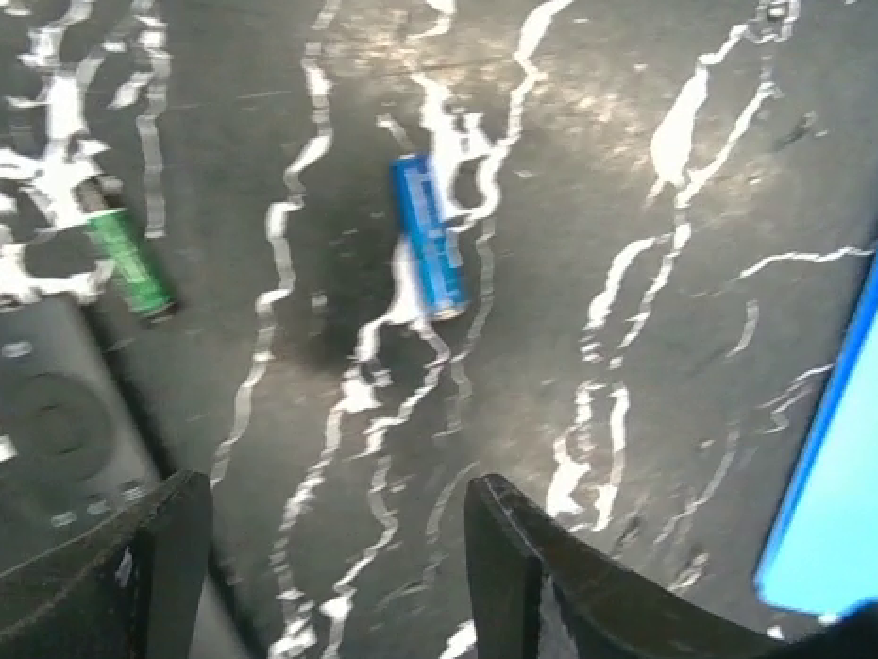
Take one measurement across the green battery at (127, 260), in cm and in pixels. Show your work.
True size ~ 4.2 cm
Endpoints: (88, 182), (158, 320)
Apparent size = sqrt((158 - 88)**2 + (320 - 182)**2) = 155 px
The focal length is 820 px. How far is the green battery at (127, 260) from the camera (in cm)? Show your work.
Distance = focal length * true size / apparent size = 820 * 4.2 / 155 = 22.2 cm
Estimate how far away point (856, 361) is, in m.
0.215
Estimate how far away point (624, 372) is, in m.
0.227
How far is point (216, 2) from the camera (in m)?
0.206
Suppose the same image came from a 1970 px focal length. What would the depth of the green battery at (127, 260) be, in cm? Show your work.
Distance = focal length * true size / apparent size = 1970 * 4.2 / 155 = 53.4 cm
